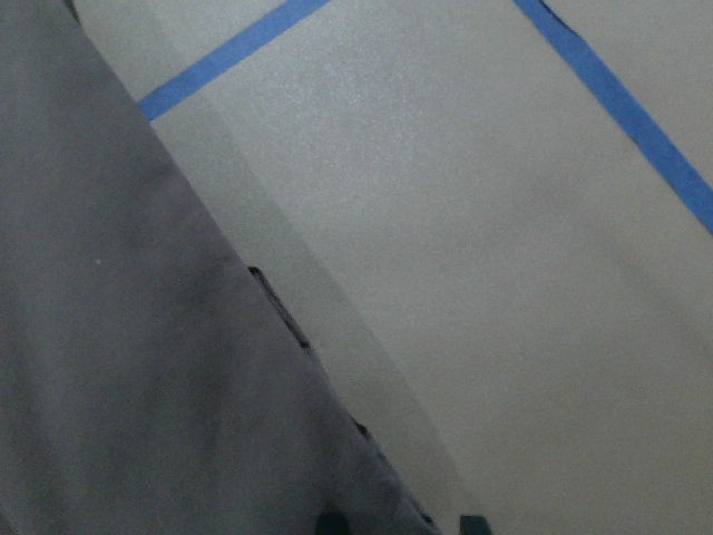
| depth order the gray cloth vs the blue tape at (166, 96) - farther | the blue tape |
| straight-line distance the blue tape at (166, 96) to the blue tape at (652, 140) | 6.8 inches |
